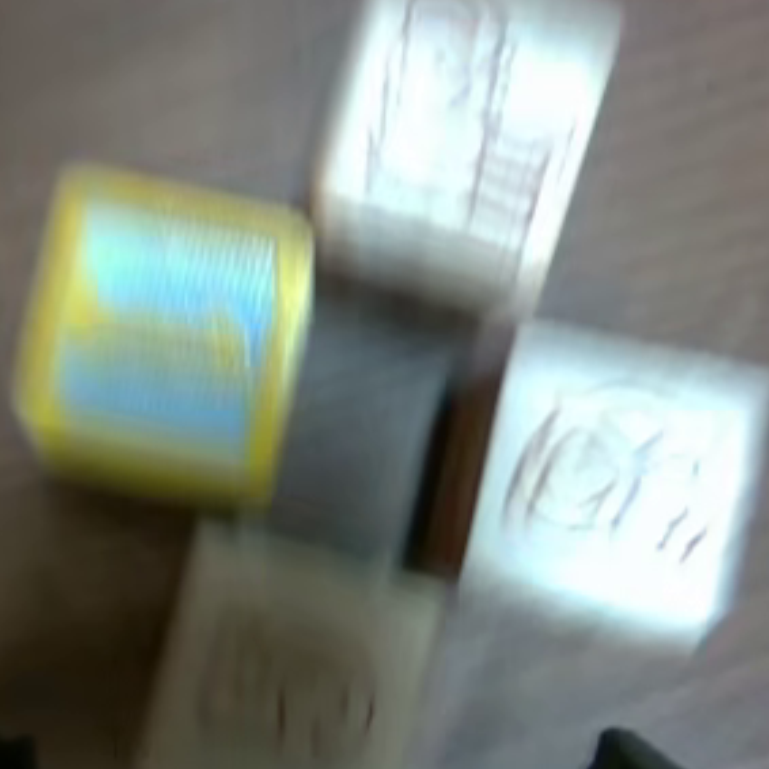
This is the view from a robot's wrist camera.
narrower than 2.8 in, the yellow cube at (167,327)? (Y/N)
Y.
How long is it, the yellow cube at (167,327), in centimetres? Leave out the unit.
4.6
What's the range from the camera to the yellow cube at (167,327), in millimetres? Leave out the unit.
103
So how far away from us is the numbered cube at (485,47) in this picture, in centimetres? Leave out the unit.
10.3
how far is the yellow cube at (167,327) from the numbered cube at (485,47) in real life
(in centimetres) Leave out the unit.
5.0
